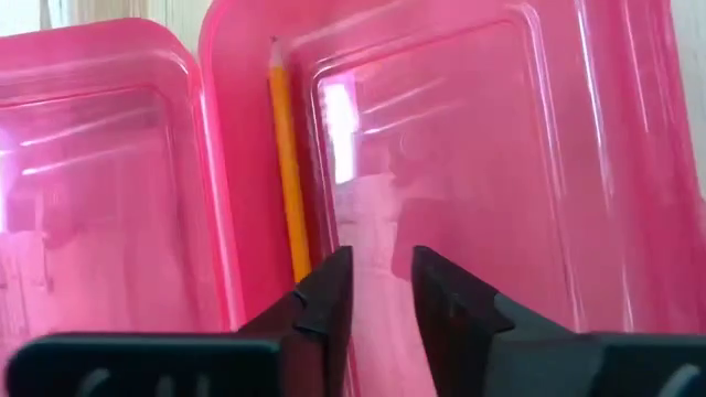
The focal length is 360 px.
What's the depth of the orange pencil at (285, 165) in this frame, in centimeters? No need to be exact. approx. 15 cm
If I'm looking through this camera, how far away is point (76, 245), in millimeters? approx. 162 mm
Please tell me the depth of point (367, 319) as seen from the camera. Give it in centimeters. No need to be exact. approx. 15 cm
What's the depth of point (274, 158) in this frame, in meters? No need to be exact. approx. 0.15 m
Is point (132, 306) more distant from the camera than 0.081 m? yes
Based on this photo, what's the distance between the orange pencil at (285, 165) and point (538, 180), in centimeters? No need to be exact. approx. 10 cm
